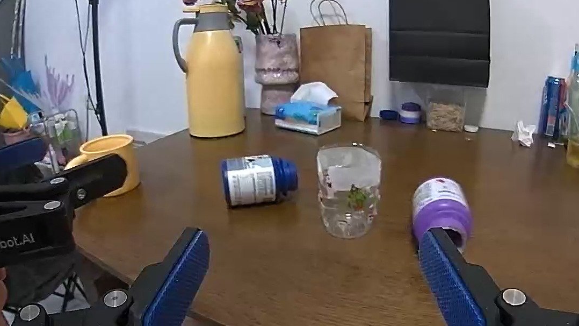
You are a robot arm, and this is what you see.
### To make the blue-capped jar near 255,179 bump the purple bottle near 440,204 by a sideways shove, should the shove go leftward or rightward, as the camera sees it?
rightward

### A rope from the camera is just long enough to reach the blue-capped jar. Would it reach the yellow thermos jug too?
no

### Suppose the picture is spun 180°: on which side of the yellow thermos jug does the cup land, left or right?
left

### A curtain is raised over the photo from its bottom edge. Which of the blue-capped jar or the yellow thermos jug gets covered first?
the blue-capped jar

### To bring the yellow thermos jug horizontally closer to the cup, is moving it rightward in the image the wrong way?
no

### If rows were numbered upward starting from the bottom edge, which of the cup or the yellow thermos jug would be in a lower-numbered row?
the cup

